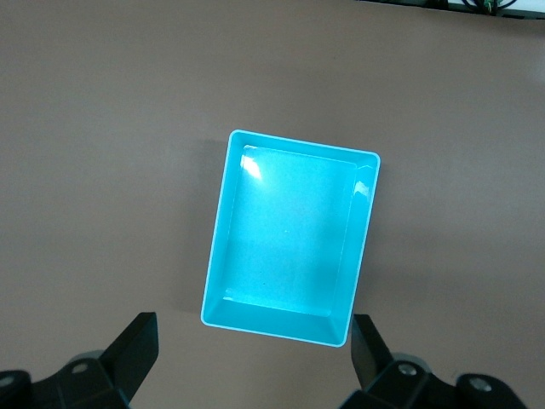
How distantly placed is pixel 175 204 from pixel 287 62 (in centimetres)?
33.7

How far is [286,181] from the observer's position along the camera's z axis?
0.623m

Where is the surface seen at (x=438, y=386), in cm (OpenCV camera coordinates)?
(5.2, 5.7, 10.4)

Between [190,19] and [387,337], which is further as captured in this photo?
[387,337]

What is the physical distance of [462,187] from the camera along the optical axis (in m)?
0.624

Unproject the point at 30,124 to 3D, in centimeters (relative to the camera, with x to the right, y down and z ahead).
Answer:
(-46.1, -15.7, 61.6)

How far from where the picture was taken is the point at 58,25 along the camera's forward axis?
0.604m

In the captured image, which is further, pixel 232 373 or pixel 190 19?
pixel 232 373

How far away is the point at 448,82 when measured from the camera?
611 millimetres

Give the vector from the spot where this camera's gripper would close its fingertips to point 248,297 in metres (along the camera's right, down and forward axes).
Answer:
(-0.042, 0.111, 0.475)

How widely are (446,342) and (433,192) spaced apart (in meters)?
0.297

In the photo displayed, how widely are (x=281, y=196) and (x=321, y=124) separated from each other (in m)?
0.153

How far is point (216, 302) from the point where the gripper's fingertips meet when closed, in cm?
46.7

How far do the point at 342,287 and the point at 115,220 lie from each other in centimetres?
44.5

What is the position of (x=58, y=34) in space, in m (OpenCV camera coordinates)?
(-0.401, -0.321, 0.605)

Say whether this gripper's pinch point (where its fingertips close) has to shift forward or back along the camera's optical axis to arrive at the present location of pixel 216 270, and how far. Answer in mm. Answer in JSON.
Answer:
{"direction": "forward", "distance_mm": 414}

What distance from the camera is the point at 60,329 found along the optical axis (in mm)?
642

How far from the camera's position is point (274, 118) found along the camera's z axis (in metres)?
0.616

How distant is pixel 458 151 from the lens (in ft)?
2.032

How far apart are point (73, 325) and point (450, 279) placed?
29.20 inches

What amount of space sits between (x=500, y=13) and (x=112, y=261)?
0.861m

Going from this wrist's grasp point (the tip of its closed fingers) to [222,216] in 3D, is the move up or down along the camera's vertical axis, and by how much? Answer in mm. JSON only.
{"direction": "up", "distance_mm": 48}

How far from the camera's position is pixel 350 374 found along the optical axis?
2.127 feet

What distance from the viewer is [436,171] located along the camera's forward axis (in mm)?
622
